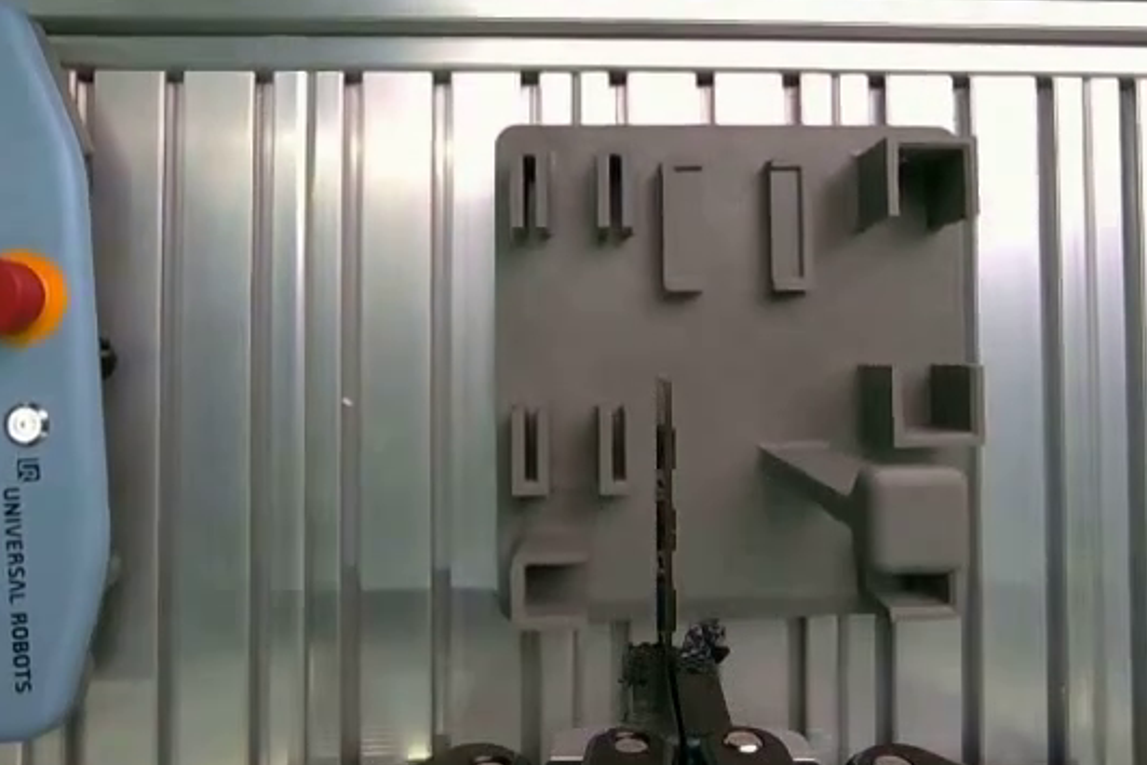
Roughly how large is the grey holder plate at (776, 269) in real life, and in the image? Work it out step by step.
True span ≈ 21.5 cm
Opposite edges: (739, 128), (739, 614)
Apparent span = 614 - 128 = 486 px
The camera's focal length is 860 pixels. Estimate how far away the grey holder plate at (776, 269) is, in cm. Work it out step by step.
Distance from the camera = focal length × true span / apparent span = 860 × 21.5 / 486 = 38.0 cm
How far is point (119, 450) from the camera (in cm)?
37.2
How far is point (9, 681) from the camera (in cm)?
32.9
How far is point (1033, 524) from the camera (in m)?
0.39
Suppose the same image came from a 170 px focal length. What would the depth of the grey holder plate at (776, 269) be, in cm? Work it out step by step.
Distance from the camera = focal length × true span / apparent span = 170 × 21.5 / 486 = 7.5 cm
